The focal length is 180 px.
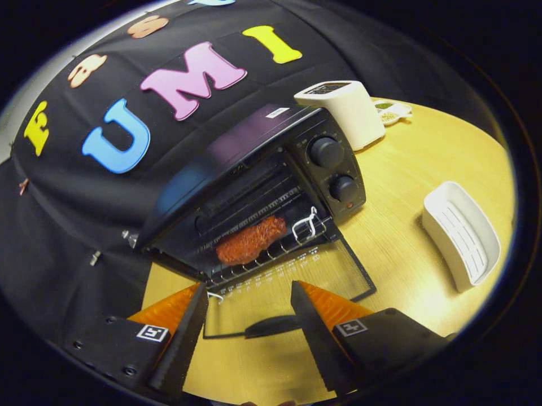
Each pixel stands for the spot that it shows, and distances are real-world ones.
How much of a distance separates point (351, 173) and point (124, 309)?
1.04 m

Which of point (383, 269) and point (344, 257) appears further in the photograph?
point (344, 257)

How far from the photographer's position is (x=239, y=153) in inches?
7.23

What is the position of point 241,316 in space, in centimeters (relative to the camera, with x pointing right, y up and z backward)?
(-4.0, -21.3, -24.6)

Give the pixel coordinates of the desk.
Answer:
(413, 169)

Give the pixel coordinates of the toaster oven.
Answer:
(267, 186)

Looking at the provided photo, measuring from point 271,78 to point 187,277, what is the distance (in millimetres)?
825

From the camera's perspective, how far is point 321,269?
0.24 meters

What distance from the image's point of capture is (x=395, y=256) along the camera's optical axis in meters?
0.19

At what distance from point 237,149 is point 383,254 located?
23.7 centimetres

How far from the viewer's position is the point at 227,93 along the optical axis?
0.59m

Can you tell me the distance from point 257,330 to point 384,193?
0.32m

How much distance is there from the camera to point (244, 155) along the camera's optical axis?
169 mm

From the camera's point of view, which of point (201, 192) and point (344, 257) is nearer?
point (201, 192)

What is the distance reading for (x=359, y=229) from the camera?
0.842 feet

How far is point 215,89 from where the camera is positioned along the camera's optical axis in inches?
22.44

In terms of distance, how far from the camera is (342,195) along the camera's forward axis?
210 millimetres

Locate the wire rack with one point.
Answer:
(284, 248)

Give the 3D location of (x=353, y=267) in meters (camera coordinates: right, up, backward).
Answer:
(0.114, -0.097, -0.219)
